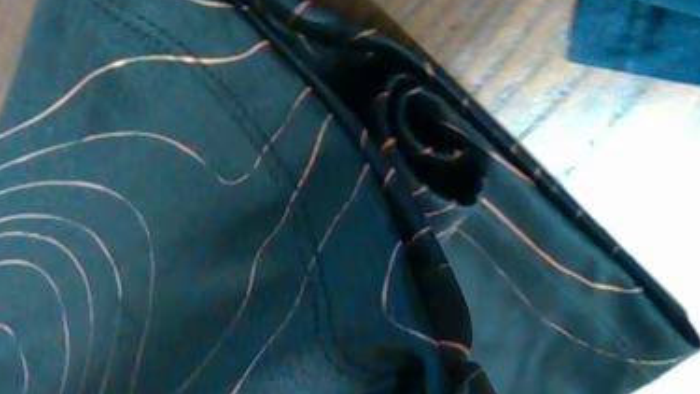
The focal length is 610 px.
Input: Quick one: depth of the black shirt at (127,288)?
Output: 19.2 centimetres
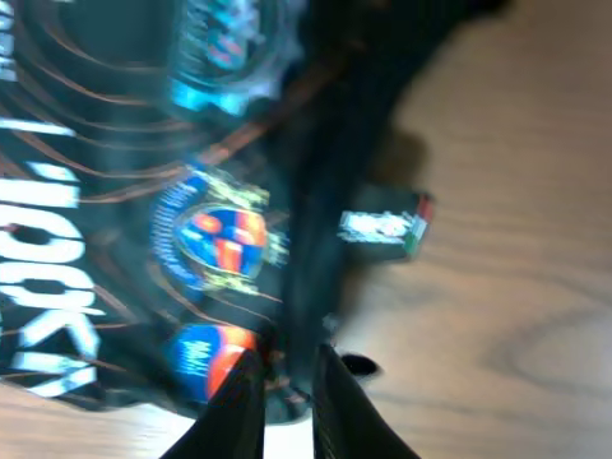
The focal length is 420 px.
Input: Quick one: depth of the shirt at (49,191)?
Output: 13.6 centimetres
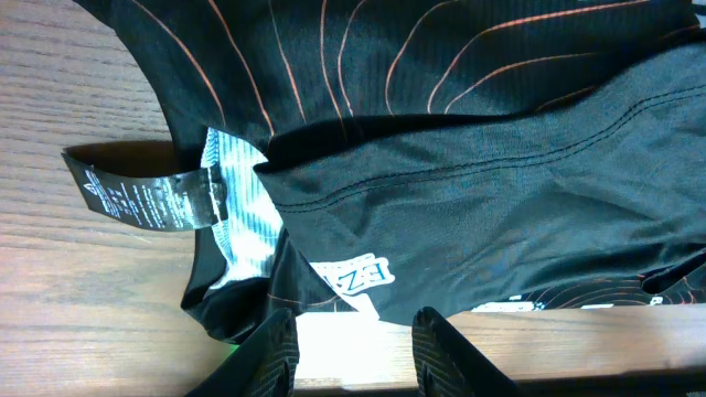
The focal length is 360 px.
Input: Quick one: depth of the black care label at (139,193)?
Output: 13.0 centimetres
